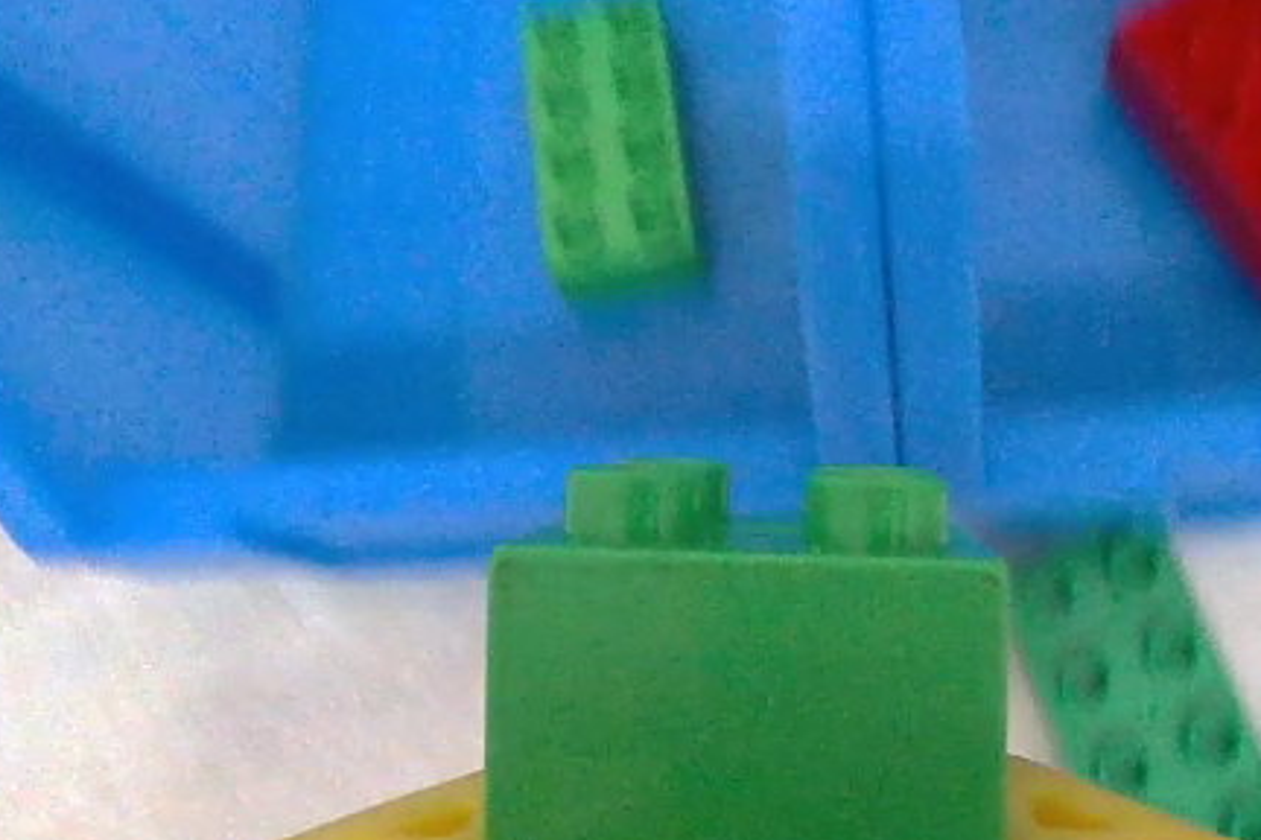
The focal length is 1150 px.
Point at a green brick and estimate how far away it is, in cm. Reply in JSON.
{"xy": [605, 115], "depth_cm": 24.6}
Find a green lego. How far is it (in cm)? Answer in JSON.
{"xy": [745, 780], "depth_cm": 6.8}
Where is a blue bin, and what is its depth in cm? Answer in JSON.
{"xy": [176, 191], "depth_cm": 22.3}
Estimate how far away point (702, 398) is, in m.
0.245
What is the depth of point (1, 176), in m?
0.179
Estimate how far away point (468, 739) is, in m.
0.235
